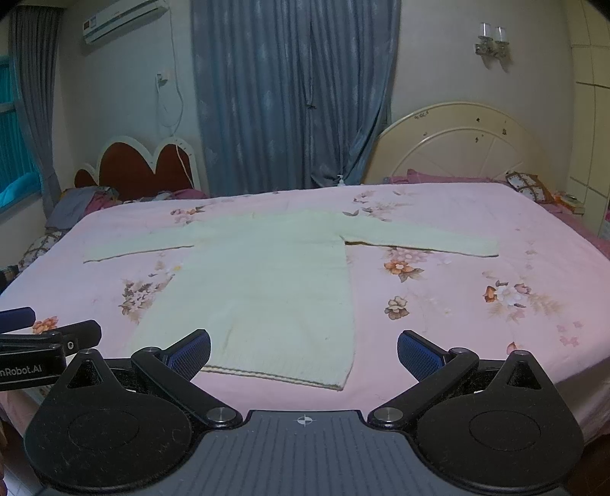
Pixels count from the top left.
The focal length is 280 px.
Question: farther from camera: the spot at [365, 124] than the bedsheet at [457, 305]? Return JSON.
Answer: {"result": true}

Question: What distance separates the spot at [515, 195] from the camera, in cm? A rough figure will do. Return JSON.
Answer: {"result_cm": 91}

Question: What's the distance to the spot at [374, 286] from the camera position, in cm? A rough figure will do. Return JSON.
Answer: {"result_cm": 56}

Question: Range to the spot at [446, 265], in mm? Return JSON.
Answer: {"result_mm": 589}

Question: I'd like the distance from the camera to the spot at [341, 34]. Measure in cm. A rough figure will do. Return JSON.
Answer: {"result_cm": 142}

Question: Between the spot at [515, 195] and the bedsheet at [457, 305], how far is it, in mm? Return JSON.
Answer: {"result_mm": 807}

